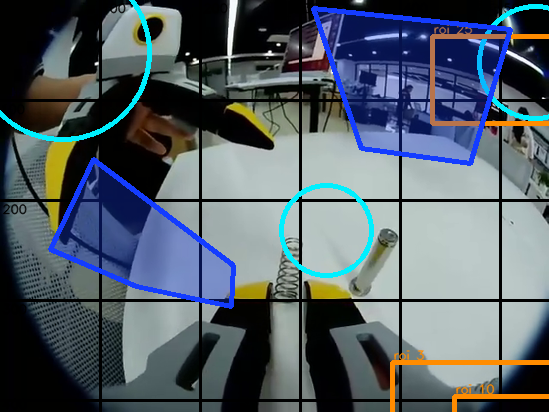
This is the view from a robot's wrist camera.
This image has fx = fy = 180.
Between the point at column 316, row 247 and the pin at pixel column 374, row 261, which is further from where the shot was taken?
For the pin at pixel column 374, row 261 versus the point at column 316, row 247, the deeper object is the point at column 316, row 247.
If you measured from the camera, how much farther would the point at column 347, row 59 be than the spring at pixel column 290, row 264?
The point at column 347, row 59 is more remote from the camera than the spring at pixel column 290, row 264 by 396.5 cm.
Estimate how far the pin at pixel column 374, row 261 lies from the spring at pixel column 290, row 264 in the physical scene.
Taking depth into account, the spring at pixel column 290, row 264 and the pin at pixel column 374, row 261 are 6.6 cm apart.
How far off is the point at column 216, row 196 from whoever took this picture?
Along the camera's viewing axis, the point at column 216, row 196 is 21.9 cm out.
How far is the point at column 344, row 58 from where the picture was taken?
Seen from the camera, the point at column 344, row 58 lies at a depth of 410.6 cm.
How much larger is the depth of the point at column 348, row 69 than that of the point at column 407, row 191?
Depth-wise, the point at column 348, row 69 exceeds the point at column 407, row 191 by 409.2 cm.
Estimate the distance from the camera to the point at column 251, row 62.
The estimated depth of the point at column 251, row 62 from the camera is 394.6 cm.
